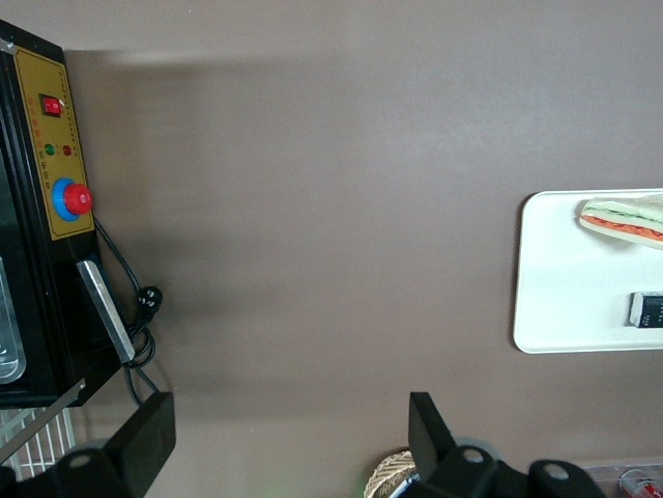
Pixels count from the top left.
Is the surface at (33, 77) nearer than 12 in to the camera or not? no
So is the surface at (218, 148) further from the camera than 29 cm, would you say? yes
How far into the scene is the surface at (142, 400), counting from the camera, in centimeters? The depth is 65.4 cm.
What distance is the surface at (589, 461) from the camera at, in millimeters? It's 690 mm away.
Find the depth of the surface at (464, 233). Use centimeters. Looks like 60.0 cm.
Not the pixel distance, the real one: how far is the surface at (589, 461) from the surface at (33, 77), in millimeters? About 997 mm.
